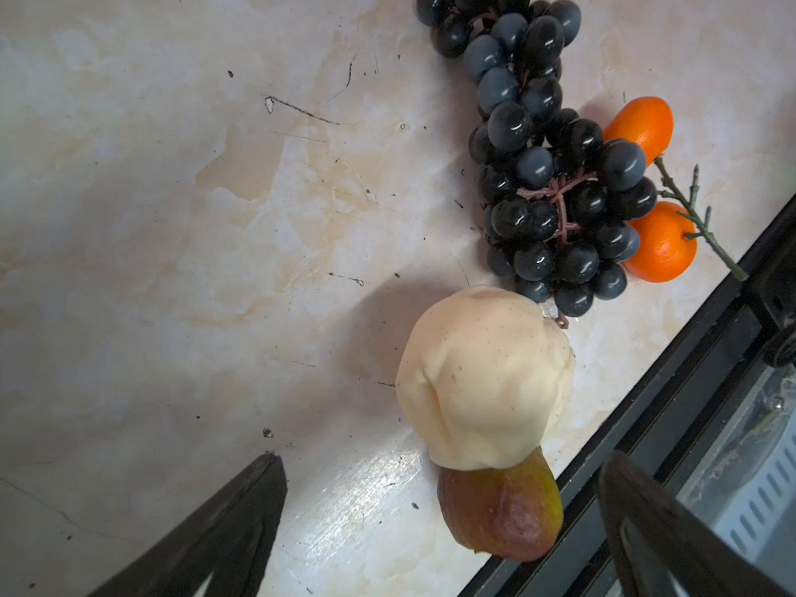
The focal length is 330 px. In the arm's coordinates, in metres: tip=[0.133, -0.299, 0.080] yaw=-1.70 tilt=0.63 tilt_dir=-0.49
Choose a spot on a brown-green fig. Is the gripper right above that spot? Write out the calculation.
Brown-green fig: at (500, 506)
Spot straight below the gripper: (415, 438)
Gap right in the image: about 0.032 m
Gap up in the image: about -0.024 m
Image right, in the arm's axes = (cos(yaw), sin(yaw)) = (cos(-1.70), sin(-1.70)) = (-0.129, -0.992)
Image up, in the arm's axes = (-sin(yaw), cos(yaw)) = (0.992, -0.129)
Move = gap right * image right + gap up * image up = 0.032 * (-0.129, -0.992) + (-0.024) * (0.992, -0.129) = (-0.028, -0.029) m
Goal = tip + move = (0.133, -0.299) + (-0.028, -0.029) = (0.105, -0.328) m
Distance to move = sqrt((-0.028)^2 + (-0.029)^2) = 0.040 m
Lined up (within 0.02 m)? 0.040 >= 0.02, so no
